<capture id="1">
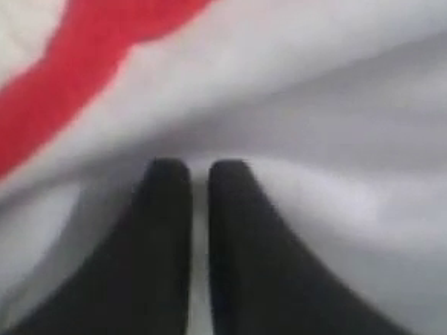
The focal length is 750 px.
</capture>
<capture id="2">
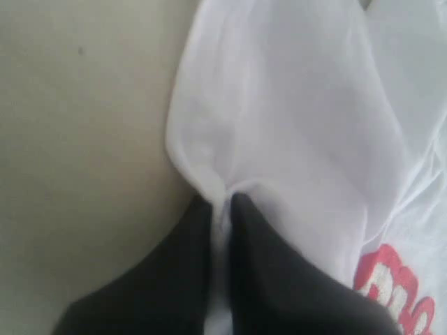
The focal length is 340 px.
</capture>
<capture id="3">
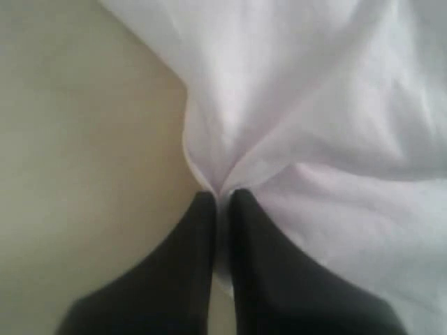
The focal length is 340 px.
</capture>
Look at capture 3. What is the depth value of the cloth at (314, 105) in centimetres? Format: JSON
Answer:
{"result_cm": 13.9}
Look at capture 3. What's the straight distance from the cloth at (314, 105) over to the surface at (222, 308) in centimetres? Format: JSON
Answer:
{"result_cm": 9.4}
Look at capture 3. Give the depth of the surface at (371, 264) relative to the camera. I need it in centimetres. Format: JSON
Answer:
{"result_cm": 15.8}
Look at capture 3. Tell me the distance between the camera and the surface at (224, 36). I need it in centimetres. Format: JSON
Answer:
{"result_cm": 12.9}
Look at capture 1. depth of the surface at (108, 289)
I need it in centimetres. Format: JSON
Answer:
{"result_cm": 9.0}
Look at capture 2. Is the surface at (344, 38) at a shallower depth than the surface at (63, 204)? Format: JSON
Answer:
{"result": false}
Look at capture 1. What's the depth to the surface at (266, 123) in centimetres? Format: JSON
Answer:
{"result_cm": 13.8}
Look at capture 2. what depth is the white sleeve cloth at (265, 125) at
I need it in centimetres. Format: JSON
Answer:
{"result_cm": 14.2}
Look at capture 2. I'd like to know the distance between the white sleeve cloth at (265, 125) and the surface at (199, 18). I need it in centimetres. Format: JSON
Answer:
{"result_cm": 5.1}
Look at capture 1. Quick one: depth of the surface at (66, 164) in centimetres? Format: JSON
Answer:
{"result_cm": 13.0}
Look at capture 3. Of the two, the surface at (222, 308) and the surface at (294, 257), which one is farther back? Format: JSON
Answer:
{"result": "surface at (222, 308)"}
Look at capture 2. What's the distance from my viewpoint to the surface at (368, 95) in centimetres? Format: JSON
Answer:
{"result_cm": 16.6}
